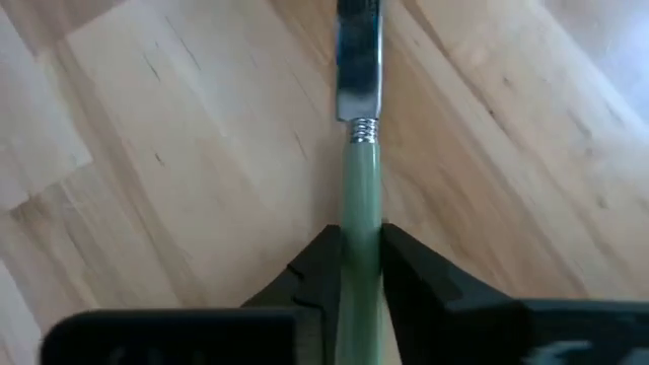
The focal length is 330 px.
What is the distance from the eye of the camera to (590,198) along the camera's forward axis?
0.12 m

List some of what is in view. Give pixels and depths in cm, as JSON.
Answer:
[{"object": "pale green handle", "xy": [360, 193], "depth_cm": 10.5}]

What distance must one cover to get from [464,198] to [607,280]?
58 mm

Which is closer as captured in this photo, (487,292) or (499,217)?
(487,292)

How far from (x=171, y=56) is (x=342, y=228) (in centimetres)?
9.5

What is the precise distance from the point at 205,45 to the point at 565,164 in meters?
0.15

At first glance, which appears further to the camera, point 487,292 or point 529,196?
point 529,196

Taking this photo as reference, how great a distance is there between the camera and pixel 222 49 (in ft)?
0.42

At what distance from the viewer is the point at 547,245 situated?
0.12 m

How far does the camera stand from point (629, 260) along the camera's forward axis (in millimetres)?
119

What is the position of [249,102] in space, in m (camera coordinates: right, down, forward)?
(-0.031, -0.031, 0.127)

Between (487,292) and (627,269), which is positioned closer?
(487,292)

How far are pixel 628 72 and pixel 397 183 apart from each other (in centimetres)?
10.2

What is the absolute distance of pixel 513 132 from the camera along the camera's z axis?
0.12 m

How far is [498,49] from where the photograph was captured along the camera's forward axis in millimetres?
130

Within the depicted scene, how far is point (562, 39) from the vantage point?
0.13 m

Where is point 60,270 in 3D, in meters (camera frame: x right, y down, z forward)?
(-0.098, 0.031, 0.118)

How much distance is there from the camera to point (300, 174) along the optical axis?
0.12 meters
